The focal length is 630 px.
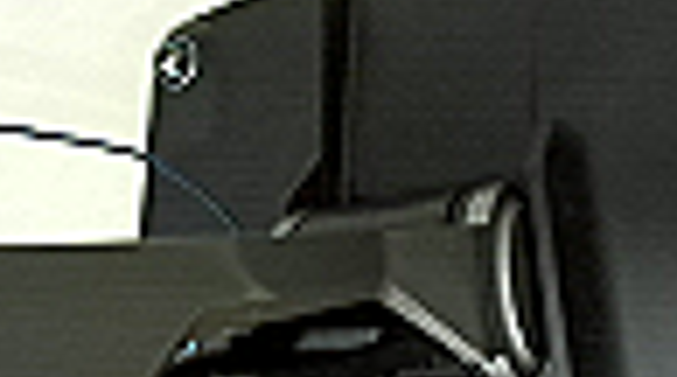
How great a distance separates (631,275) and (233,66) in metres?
0.409

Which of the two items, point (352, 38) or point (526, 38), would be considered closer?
point (526, 38)

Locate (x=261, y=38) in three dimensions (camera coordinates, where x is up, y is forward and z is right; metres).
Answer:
(0.143, 0.601, -0.071)

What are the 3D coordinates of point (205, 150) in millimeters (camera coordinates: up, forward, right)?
(38, 621, -125)

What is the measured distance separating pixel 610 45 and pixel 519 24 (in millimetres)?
94

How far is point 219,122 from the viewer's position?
0.615m

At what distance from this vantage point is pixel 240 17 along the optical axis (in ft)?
2.039

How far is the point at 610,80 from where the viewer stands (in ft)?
1.302

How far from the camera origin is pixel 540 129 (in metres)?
0.414

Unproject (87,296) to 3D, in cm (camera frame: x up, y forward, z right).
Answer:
(-2.9, 18.2, -6.7)

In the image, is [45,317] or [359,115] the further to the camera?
[359,115]

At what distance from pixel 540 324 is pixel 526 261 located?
0.133ft

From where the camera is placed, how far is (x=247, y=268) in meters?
0.229

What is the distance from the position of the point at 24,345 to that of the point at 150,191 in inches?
19.87

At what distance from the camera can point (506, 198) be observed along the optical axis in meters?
0.372

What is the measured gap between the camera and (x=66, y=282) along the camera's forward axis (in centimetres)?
17.8

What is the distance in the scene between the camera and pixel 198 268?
21.2 cm

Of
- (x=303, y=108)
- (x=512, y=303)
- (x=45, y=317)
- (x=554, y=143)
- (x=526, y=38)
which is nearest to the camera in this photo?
(x=45, y=317)

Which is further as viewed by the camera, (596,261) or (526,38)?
(526,38)

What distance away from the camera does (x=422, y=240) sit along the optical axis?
315 mm

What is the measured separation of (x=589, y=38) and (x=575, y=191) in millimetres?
107

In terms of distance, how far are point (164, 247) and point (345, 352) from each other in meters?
0.150

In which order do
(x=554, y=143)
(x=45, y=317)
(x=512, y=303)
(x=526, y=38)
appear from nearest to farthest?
(x=45, y=317)
(x=512, y=303)
(x=554, y=143)
(x=526, y=38)
